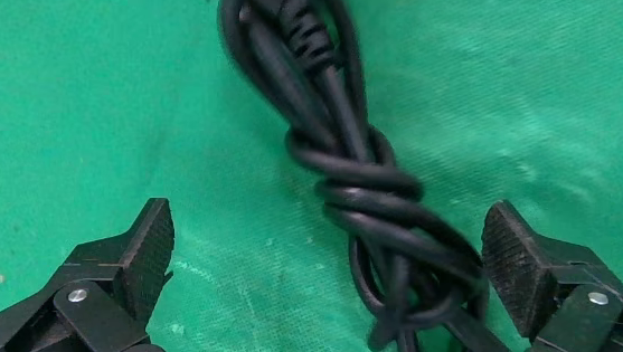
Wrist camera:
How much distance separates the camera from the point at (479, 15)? The point at (479, 15) is at a depth of 167 millimeters.
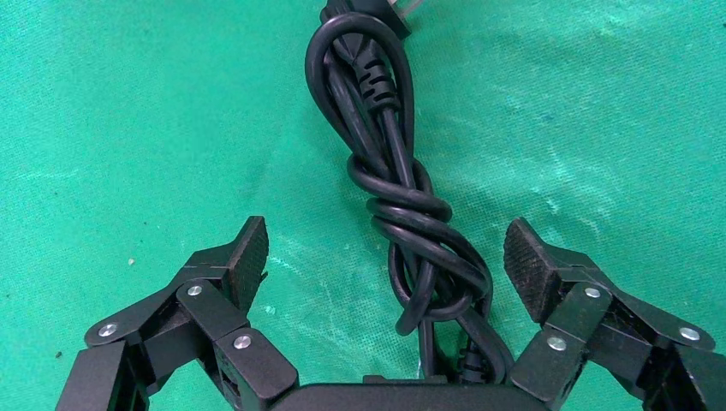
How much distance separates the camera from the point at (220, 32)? The point at (220, 32) is at a depth of 177 millimeters.
